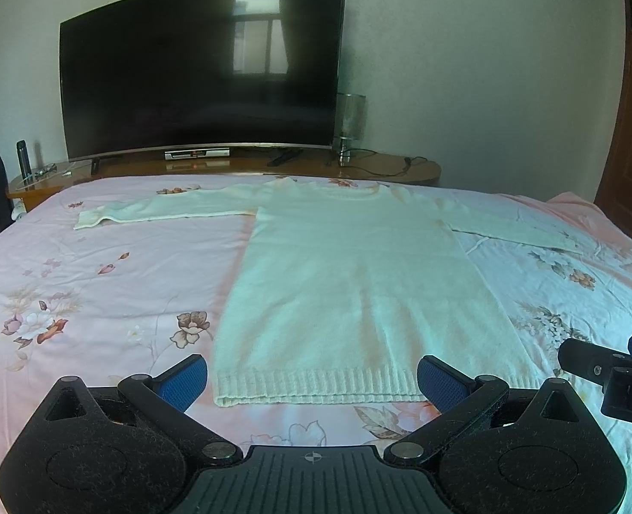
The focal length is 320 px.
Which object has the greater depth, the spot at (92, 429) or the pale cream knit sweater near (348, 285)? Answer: pale cream knit sweater near (348, 285)
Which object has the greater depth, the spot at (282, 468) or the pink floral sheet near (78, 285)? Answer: pink floral sheet near (78, 285)
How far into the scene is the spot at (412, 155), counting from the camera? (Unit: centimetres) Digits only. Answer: 145
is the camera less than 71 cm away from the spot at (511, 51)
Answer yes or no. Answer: No.
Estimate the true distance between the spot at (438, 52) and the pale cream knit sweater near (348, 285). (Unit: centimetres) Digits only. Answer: 135
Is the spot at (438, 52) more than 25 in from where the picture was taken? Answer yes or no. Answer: Yes.
